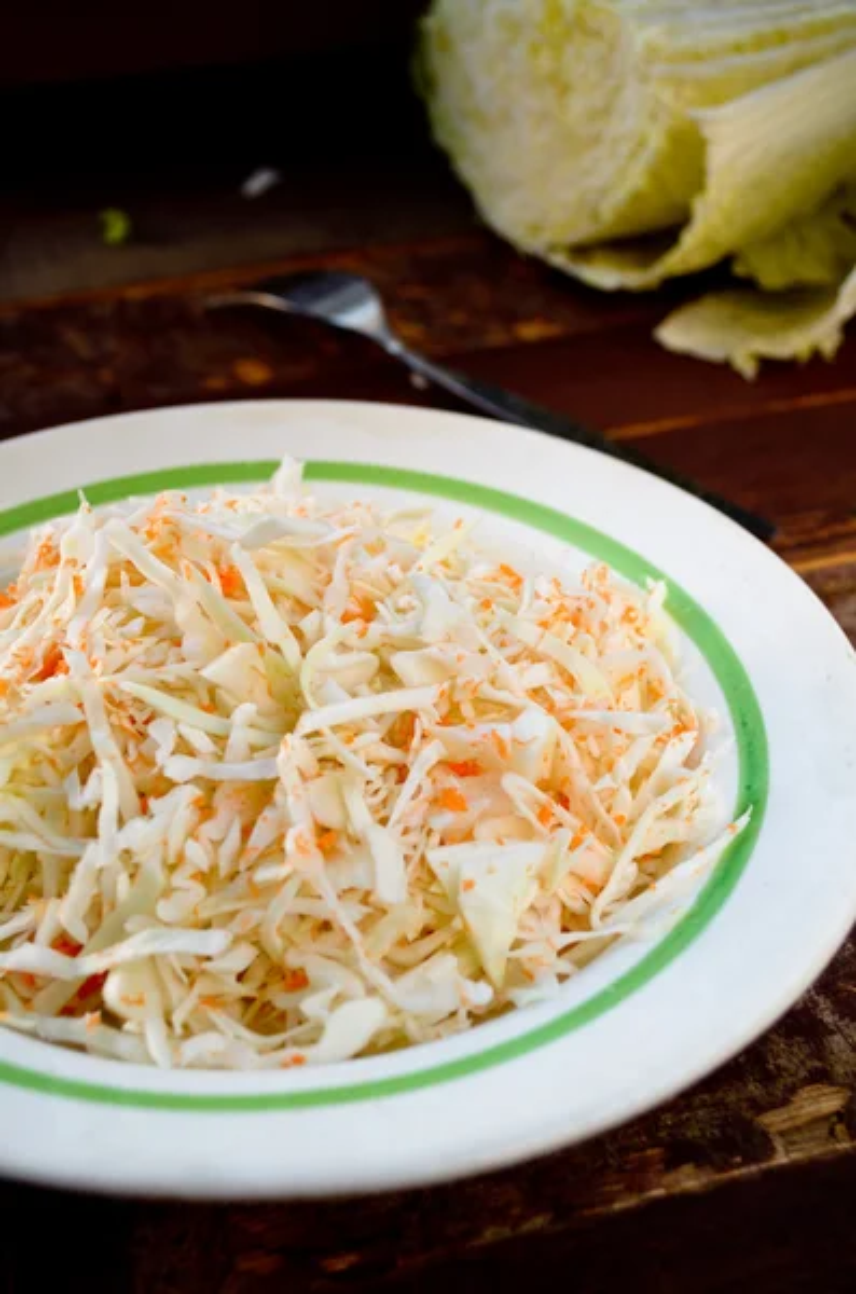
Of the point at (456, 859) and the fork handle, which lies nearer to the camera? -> The point at (456, 859)
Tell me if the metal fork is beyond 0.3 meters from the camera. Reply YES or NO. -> YES
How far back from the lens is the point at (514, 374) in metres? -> 0.648 meters
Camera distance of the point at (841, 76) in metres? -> 0.660 meters
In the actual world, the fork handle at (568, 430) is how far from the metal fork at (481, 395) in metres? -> 0.030 meters
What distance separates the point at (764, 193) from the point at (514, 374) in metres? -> 0.098 meters
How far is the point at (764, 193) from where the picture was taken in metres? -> 0.669 meters
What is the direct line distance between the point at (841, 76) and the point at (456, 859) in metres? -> 0.333 meters
